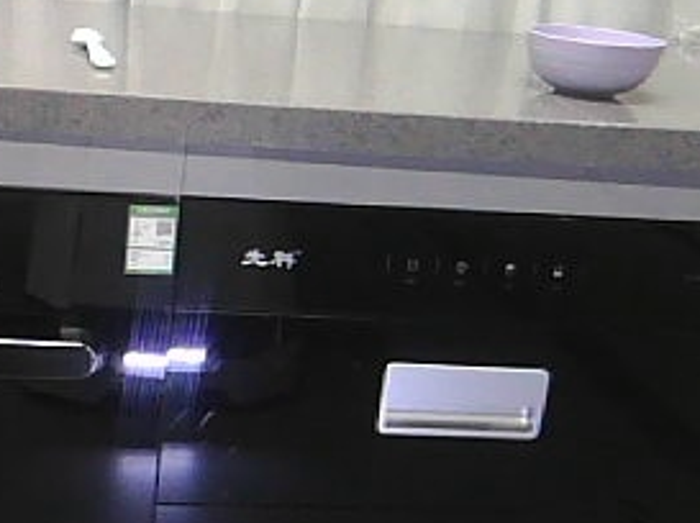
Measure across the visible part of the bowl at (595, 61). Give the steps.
Real span ≈ 11.2 cm
Opposite edges: (529, 55), (652, 67)
Span in the image = √((652 − 529)² + (67 − 55)²) = 124 px
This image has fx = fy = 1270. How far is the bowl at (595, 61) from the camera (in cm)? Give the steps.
Distance from the camera = focal length × real span / span in the image = 1270 × 11.2 / 124 = 114.7 cm
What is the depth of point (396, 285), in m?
1.17
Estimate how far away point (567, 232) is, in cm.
116.9
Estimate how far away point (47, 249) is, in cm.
112.3
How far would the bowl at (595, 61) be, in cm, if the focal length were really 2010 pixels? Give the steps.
Distance from the camera = focal length × real span / span in the image = 2010 × 11.2 / 124 = 181.5 cm
